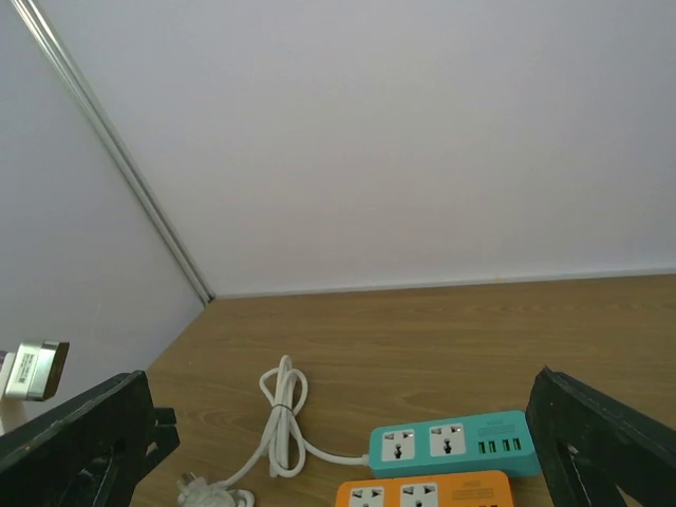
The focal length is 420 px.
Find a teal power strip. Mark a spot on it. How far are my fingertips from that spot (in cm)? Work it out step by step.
Where the fingertips would meet: at (341, 397), depth: about 9.6 cm
Teal power strip: at (487, 440), depth: about 38.5 cm
Ahead = object depth - fingertip depth = 38.5 - 9.6 = 28.9 cm
Right of the fingertips: about 13.8 cm
Down from the fingertips: about 14.2 cm
Total distance = sqrt(ahead^2 + right^2 + down^2) = sqrt(28.9^2 + 13.8^2 + 14.2^2) = 35.0 cm
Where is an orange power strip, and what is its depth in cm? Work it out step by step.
Position in the image: (472, 488)
Edges: (339, 489), (509, 489)
Size in the image = 509 - 339 = 170 px
Physical size: about 15.5 cm
Depth = focal length * physical size / size in the image = 420 * 15.5 / 170 = 38.3 cm
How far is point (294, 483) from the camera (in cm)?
45.8
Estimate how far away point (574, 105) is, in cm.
47.6
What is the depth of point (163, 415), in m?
0.378
